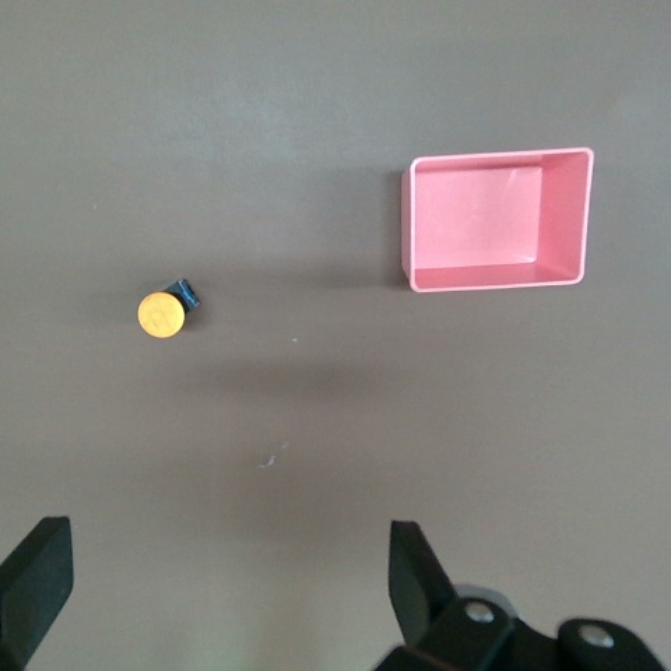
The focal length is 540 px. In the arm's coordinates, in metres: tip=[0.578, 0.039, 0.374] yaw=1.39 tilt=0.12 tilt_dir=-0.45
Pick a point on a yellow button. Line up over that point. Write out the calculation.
Yellow button: pixel (160, 312)
Where the gripper would land: (268, 310)
Offset right in the image ≈ -0.088 m
Offset up in the image ≈ 0.014 m
Image right, in the arm's axes = (cos(yaw), sin(yaw)) = (cos(1.39), sin(1.39)) = (0.180, 0.984)
Image up, in the arm's axes = (-sin(yaw), cos(yaw)) = (-0.984, 0.180)
Move = offset right * image right + offset up * image up = -0.088 * (0.180, 0.984) + 0.014 * (-0.984, 0.180) = (-0.030, -0.084) m
Target = tip + move = (0.578, 0.039) + (-0.030, -0.084) = (0.548, -0.045) m
Length of the move = sqrt((-0.030)^2 + (-0.084)^2) = 0.089 m
Lined up before moving (within 0.02 m)? 0.089 >= 0.02, so no
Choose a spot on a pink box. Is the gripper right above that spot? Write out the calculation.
Pink box: pixel (495, 218)
Where the gripper would land: (268, 310)
Offset right in the image ≈ 0.214 m
Offset up in the image ≈ 0.087 m
Image right, in the arm's axes = (cos(yaw), sin(yaw)) = (cos(1.39), sin(1.39)) = (0.180, 0.984)
Image up, in the arm's axes = (-sin(yaw), cos(yaw)) = (-0.984, 0.180)
Move = offset right * image right + offset up * image up = 0.214 * (0.180, 0.984) + 0.087 * (-0.984, 0.180) = (-0.047, 0.226) m
Target = tip + move = (0.578, 0.039) + (-0.047, 0.226) = (0.531, 0.265) m
Length of the move = sqrt((-0.047)^2 + 0.226^2) = 0.231 m
Lined up (within 0.02 m)? 0.231 >= 0.02, so no
